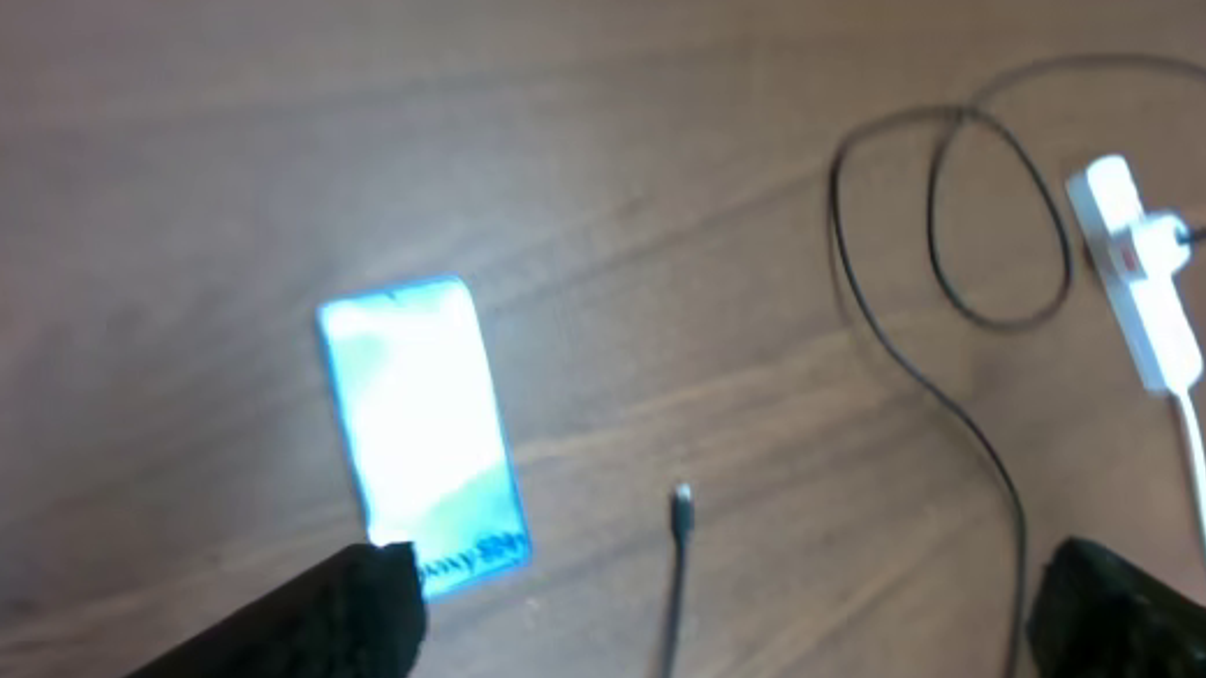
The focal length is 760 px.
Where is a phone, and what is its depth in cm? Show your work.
Position in the image: (403, 339)
Endpoints: (389, 289), (460, 584)
Apparent size = sqrt((460 - 389)^2 + (584 - 289)^2) = 303 px
True size: about 15.7 cm
Distance = focal length * true size / apparent size = 760 * 15.7 / 303 = 39.4 cm
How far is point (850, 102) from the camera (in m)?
0.558
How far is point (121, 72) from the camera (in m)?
0.357
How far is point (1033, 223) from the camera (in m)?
0.630
